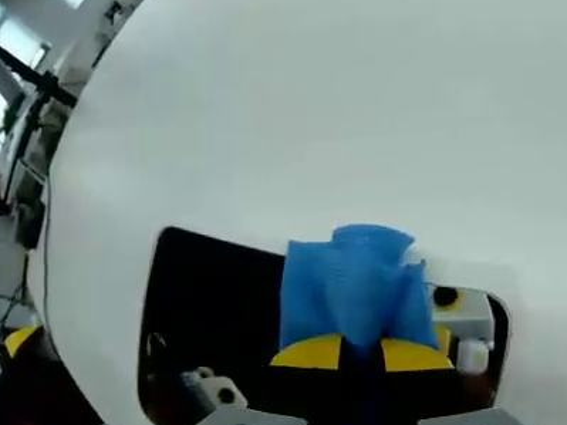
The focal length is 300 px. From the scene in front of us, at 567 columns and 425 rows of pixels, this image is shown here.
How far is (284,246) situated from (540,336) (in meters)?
0.141

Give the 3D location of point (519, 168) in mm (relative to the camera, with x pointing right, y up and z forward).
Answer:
(114, 22, 113)

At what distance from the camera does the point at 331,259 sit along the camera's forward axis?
0.381ft

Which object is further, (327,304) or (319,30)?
(319,30)

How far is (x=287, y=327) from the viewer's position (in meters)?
0.126

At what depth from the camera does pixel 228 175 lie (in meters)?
0.204

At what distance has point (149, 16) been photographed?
47.5 cm

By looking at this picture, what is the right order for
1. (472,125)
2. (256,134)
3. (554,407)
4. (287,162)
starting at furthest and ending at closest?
(256,134)
(287,162)
(472,125)
(554,407)

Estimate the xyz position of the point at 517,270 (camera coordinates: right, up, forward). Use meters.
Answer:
(0.104, -0.028, 0.103)

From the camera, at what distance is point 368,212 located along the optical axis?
148mm

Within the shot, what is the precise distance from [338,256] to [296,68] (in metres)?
0.152

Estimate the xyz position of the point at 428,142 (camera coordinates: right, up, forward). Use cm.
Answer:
(7.5, 3.7, 14.1)

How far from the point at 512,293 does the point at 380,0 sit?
0.751 ft

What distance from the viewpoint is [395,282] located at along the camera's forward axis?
105mm

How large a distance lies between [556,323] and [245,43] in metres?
0.311

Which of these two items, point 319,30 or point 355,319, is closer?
point 355,319

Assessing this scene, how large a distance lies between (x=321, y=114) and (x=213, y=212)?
0.315 feet

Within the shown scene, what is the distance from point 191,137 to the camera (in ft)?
0.789

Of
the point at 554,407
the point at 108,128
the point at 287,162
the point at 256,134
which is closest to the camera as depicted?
the point at 554,407

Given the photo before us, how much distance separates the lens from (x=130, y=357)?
217mm

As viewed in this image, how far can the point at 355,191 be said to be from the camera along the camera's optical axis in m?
0.155

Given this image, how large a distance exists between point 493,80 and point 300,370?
176mm

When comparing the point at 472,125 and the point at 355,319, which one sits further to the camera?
the point at 472,125
